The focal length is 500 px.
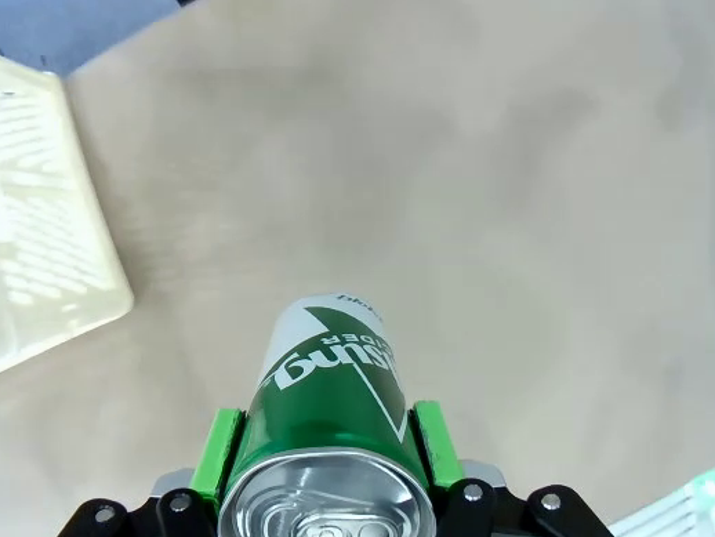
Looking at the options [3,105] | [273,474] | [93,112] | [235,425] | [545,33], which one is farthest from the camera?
[93,112]

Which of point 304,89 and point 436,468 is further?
point 304,89

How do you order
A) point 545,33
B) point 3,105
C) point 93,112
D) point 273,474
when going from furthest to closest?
1. point 93,112
2. point 545,33
3. point 3,105
4. point 273,474

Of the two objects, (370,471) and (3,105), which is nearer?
(370,471)

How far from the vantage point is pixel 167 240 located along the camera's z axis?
0.41 metres

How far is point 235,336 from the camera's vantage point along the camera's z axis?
0.42 meters

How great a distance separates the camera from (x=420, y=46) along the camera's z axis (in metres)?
0.39

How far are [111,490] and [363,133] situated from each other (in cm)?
42.9

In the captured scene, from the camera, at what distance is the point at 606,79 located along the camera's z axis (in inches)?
14.99

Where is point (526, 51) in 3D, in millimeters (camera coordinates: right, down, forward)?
(145, -184, 383)

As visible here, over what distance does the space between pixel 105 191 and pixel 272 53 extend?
194 millimetres

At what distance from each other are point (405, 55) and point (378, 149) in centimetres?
8.4

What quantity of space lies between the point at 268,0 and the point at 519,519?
16.81 inches

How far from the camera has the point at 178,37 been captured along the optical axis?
15.63 inches

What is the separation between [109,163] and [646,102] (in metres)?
0.49

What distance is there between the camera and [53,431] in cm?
43.8

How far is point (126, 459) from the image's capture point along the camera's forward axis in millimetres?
434

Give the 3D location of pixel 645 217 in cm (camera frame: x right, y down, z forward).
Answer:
(25.2, -4.7, 38.9)

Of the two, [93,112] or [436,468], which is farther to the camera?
[93,112]

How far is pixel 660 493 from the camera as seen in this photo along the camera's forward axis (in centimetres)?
40.6

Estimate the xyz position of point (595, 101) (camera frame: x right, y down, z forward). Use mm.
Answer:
(206, -145, 383)

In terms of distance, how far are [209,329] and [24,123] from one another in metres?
0.24

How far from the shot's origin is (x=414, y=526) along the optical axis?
0.11 meters
